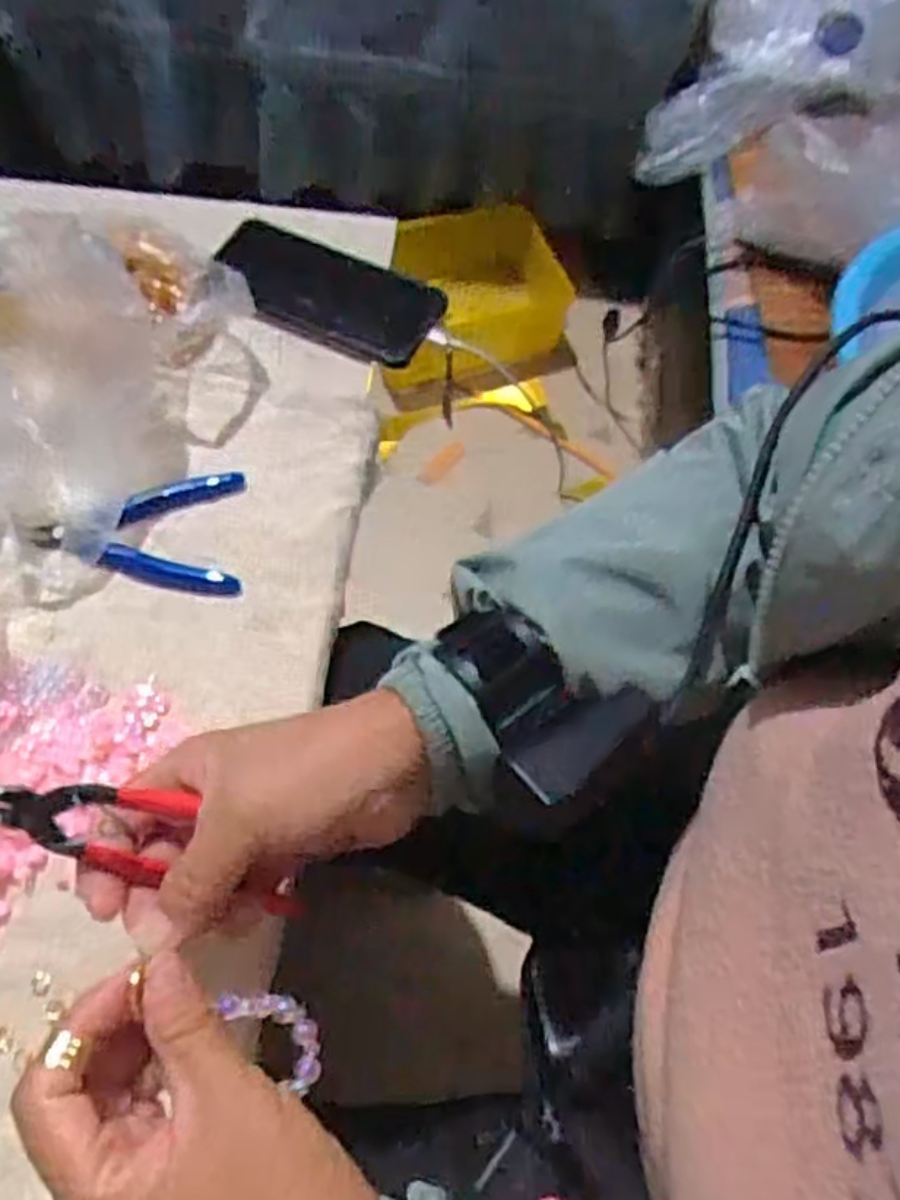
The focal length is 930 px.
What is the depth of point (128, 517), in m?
0.53
